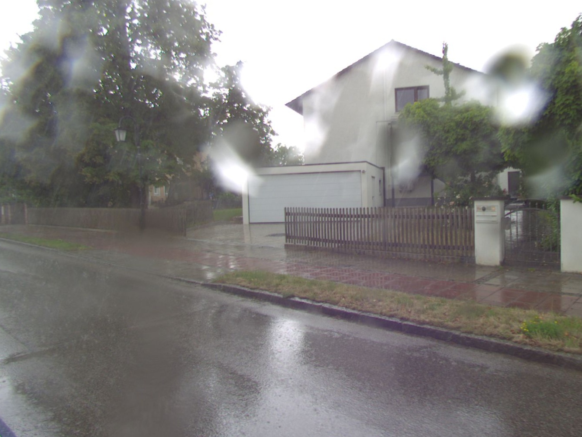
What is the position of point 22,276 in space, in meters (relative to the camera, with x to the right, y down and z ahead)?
(-5.92, 1.23, 10.38)

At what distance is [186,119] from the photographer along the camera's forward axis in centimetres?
2202

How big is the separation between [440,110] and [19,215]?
1171 inches

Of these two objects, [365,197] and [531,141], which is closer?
[531,141]

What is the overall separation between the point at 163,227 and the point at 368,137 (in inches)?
512

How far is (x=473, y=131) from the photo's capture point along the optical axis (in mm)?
11869

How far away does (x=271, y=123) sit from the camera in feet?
85.8

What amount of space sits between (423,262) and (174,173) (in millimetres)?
15958

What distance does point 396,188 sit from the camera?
24463mm

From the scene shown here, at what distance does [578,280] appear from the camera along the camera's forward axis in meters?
7.05

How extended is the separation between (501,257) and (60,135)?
77.9 ft

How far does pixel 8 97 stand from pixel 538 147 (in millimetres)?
29453

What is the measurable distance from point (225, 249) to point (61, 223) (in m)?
16.3

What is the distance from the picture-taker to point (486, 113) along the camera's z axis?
38.7 feet

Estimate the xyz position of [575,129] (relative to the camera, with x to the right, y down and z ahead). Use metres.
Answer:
(4.98, -1.51, 7.15)

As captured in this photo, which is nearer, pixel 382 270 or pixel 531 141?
pixel 531 141

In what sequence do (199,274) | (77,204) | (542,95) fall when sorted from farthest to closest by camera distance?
(77,204)
(199,274)
(542,95)

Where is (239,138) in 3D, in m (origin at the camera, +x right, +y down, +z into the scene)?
(-2.91, -4.45, 25.28)

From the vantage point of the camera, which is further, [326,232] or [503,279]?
[326,232]

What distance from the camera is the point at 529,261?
8182mm

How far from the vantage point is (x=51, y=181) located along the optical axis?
91.9ft

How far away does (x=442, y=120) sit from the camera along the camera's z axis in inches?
490

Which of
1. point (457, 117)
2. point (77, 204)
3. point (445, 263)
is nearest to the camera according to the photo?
point (445, 263)
